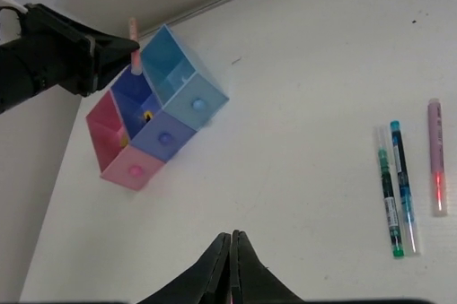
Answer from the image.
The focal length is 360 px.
Is it true that the teal pen at (401, 186) is anywhere but the right half of the image?
[A] yes
[B] no

B

After exchanging the two side halves of this picture, would the left half contain the teal pen at (401, 186)?
[A] no
[B] yes

B

The pink pen at (437, 155) would linger in the frame longest under a pan in which direction, left or right?
[A] right
[B] left

A

